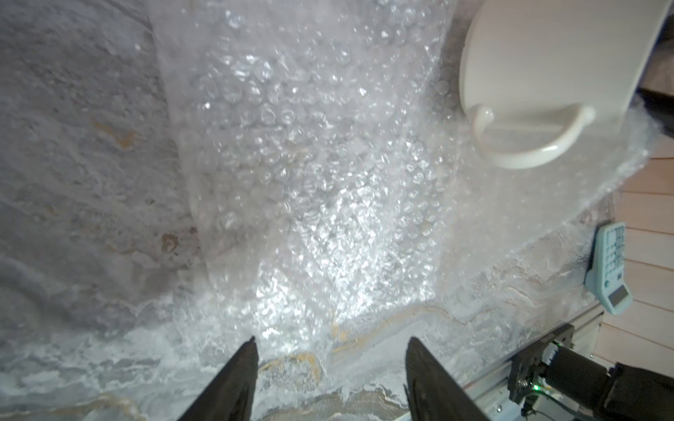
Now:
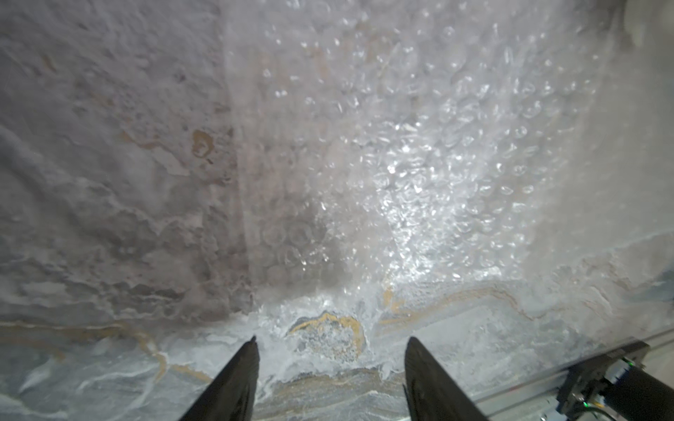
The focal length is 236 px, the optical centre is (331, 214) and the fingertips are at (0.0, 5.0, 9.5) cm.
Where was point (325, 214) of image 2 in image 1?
[275, 278]
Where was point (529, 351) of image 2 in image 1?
[471, 351]
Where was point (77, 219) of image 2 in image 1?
[70, 316]
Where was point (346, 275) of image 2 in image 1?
[300, 324]
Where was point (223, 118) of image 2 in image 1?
[184, 222]
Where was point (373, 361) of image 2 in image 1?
[332, 386]
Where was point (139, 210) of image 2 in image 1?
[121, 300]
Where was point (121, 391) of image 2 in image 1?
out of view
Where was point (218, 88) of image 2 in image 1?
[179, 203]
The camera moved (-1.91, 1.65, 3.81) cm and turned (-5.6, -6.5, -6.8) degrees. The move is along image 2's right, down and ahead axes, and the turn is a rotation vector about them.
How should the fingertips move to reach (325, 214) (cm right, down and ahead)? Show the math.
Match in image 1: (275, 278)
Lens distortion: small, but non-square pixels can throw off triangulation
Depth ≈ 10.9 cm
Right of the camera = (x − centre x) × depth ÷ focal length = (325 − 331) × 10.9 ÷ 236 = -0.3 cm
Down from the camera = (y − centre y) × depth ÷ focal length = (214 − 214) × 10.9 ÷ 236 = 0.0 cm
Offset = (right, down, depth) − fingertips = (-0.3, 0.0, 10.9) − (0.0, 5.0, 9.5) = (-0.3, -5.0, 1.4) cm
Would closing now pinch that exact spot? no
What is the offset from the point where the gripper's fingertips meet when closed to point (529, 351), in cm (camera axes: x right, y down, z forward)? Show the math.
Match in image 1: (471, 351)
Lens distortion: small
Without the rotation = (471, 351) rotated by (5.6, 6.5, 6.8) degrees = (484, 347)
Parallax in x = 484 − 529 = -45 px
Pixels from centre = 484 − 331 = 153 px
Depth = (focal length × move right − pixels from centre × move ahead) ÷ parallax = (236 × (-1.91) − 153 × 3.81) ÷ (-45) = (-450.76 − 582.93) ÷ (-45) = -1033.69 ÷ (-45) = 23.0 cm
Right of the camera ≈ 19.4 cm
Down from the camera ≈ 12.6 cm
Offset = (right, down, depth) − fingertips = (19.4, 12.6, 23.0) − (0.0, 5.0, 9.5) = (19.4, 7.6, 13.5) cm
Would closing now pinch that exact spot? no
